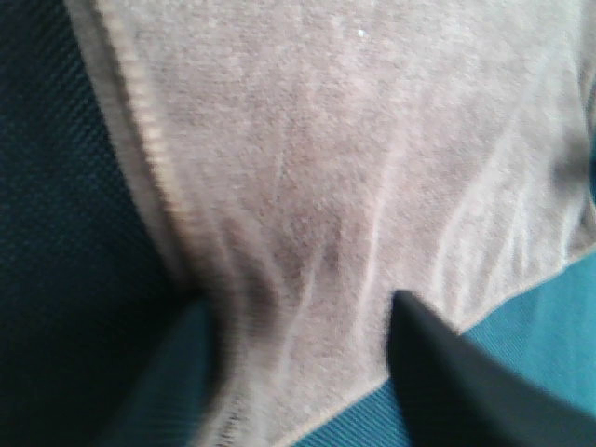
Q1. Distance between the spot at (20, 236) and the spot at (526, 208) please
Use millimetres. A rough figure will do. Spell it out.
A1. two hundred twenty-six millimetres

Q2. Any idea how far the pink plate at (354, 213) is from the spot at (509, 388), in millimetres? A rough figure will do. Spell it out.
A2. not in frame

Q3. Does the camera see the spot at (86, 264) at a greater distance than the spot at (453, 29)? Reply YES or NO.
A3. NO

